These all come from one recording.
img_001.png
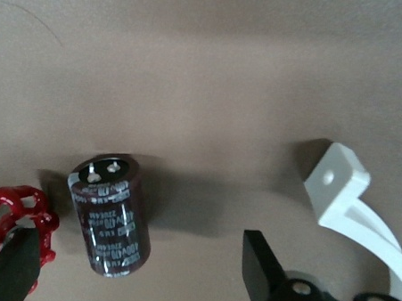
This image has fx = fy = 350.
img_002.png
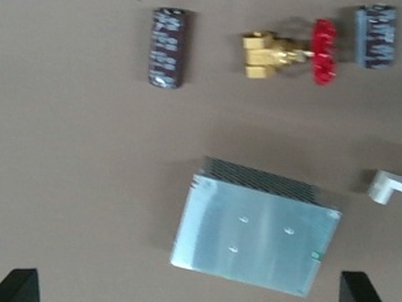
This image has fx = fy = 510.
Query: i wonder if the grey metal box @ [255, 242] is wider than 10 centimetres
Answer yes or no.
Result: yes
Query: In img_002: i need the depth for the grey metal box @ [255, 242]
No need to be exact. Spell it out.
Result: forty-five centimetres
